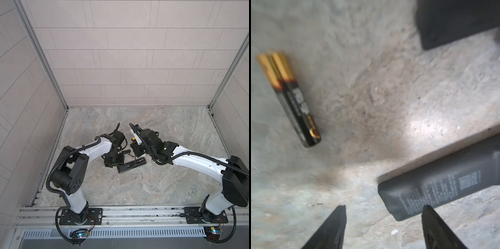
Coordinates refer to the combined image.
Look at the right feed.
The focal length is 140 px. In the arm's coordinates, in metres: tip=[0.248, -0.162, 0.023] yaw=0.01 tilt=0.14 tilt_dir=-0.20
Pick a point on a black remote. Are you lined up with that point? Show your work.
Black remote: pixel (472, 179)
Spot straight below the gripper: (381, 200)
Offset right in the image: about 0.066 m
Offset up in the image: about 0.014 m
Image right, in the arm's axes = (cos(yaw), sin(yaw)) = (cos(0.01), sin(0.01)) = (1.000, 0.010)
Image up, in the arm's axes = (-sin(yaw), cos(yaw)) = (-0.010, 1.000)
Move = offset right * image right + offset up * image up = 0.066 * (1.000, 0.010) + 0.014 * (-0.010, 1.000) = (0.066, 0.015) m
Target = tip + move = (0.248, -0.162) + (0.066, 0.015) = (0.314, -0.147) m
Distance to move = sqrt(0.066^2 + 0.015^2) = 0.068 m
Lined up (within 0.02 m)? 0.068 >= 0.02, so no
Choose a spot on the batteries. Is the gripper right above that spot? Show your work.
Batteries: pixel (289, 99)
Spot straight below the gripper: (381, 200)
Offset right in the image: about -0.041 m
Offset up in the image: about 0.071 m
Image right, in the arm's axes = (cos(yaw), sin(yaw)) = (cos(0.01), sin(0.01)) = (1.000, 0.010)
Image up, in the arm's axes = (-sin(yaw), cos(yaw)) = (-0.010, 1.000)
Move = offset right * image right + offset up * image up = -0.041 * (1.000, 0.010) + 0.071 * (-0.010, 1.000) = (-0.042, 0.071) m
Target = tip + move = (0.248, -0.162) + (-0.042, 0.071) = (0.206, -0.091) m
Distance to move = sqrt((-0.042)^2 + 0.071^2) = 0.082 m
Lined up (within 0.02 m)? 0.082 >= 0.02, so no
